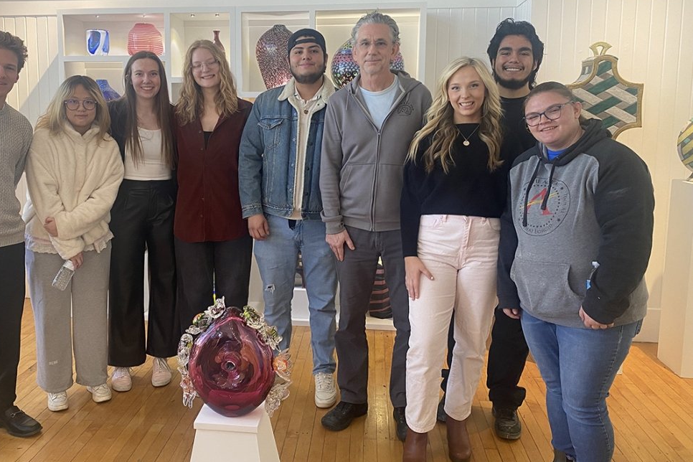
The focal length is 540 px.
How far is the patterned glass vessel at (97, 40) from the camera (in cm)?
368.4
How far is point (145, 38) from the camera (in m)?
3.691
